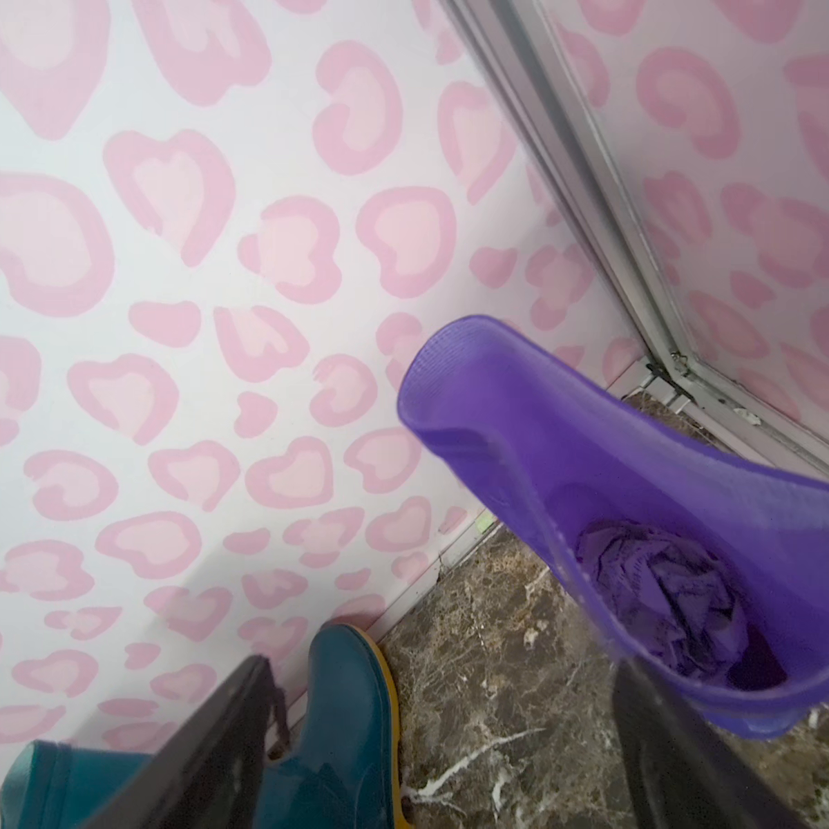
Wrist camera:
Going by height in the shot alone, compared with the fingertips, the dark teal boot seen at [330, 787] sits lower.
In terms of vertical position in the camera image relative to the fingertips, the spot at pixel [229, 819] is further down.
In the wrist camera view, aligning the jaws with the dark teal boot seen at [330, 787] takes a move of 85 millimeters to the left and 313 millimeters down.
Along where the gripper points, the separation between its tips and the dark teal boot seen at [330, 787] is 139 millimeters.
